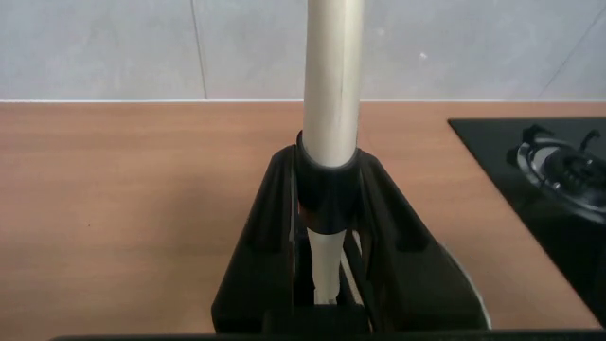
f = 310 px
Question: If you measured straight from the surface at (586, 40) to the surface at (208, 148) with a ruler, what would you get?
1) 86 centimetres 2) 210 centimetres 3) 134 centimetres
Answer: 1

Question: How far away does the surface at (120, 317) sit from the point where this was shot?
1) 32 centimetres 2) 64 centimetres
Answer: 1

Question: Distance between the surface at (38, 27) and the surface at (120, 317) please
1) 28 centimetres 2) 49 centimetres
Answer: 2

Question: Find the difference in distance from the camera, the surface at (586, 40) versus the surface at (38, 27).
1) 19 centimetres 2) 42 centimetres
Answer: 1

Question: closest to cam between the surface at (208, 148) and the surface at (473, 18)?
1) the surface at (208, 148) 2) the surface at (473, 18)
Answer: 1

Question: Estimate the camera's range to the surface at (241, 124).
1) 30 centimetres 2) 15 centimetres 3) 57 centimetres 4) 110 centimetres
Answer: 3

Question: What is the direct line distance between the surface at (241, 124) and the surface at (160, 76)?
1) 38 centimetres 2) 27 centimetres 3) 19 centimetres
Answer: 3

